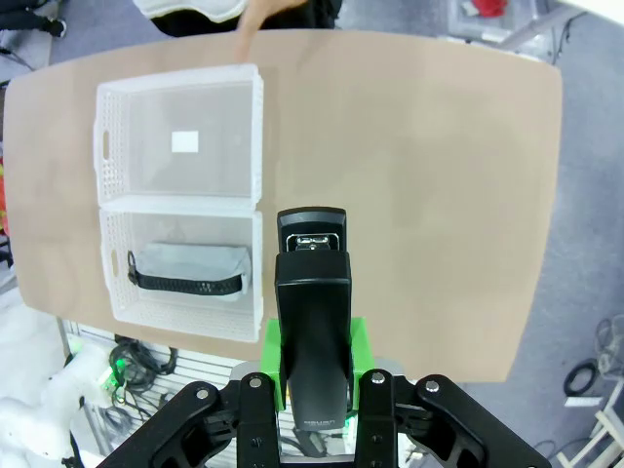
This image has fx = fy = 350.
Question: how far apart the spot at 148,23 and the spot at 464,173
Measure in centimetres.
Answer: Roughly 156.6 cm.

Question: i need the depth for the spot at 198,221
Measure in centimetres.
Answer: Roughly 59.1 cm.

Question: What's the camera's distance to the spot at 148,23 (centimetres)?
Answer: The spot at 148,23 sits about 130.6 cm away.

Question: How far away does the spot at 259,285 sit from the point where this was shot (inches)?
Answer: It's roughly 20.8 in from the lens.

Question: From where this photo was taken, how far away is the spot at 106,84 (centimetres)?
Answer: About 46.9 cm from the camera.

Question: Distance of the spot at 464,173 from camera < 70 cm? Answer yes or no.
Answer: Yes

